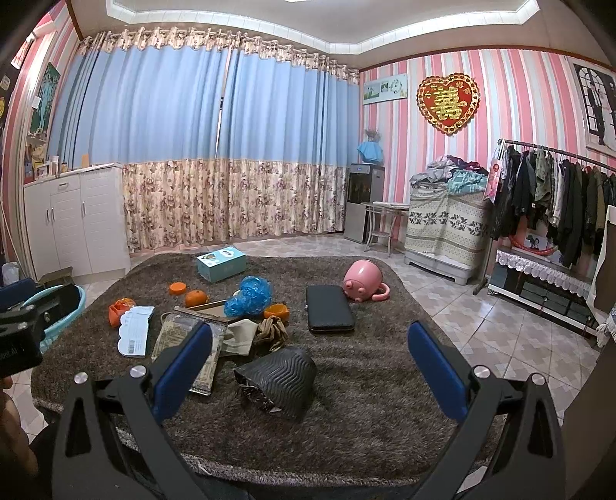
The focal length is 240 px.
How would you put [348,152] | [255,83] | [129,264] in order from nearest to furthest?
[129,264]
[255,83]
[348,152]

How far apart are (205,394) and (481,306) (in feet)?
6.466

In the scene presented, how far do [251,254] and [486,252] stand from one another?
2.337 meters

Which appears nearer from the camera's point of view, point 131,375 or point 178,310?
point 131,375

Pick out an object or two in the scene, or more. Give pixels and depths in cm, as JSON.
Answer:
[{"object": "black ribbed wrapper", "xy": [279, 379], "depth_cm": 22.4}]

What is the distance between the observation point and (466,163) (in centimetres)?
185.2

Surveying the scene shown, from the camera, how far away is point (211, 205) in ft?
7.833

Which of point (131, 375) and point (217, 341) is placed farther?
point (217, 341)

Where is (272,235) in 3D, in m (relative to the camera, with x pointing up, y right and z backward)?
(0.226, -0.449, -2.928)

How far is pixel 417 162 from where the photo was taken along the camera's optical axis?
2.499m

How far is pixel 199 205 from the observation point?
2.313 metres

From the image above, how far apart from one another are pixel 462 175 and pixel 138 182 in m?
3.088

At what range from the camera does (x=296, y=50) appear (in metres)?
2.251

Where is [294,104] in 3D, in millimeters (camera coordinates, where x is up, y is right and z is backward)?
(1834, -166, -2511)

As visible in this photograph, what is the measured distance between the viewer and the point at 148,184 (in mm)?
1937

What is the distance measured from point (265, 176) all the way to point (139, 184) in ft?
4.711

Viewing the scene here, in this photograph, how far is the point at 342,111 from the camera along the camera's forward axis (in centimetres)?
286.8

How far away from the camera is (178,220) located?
7.320 ft
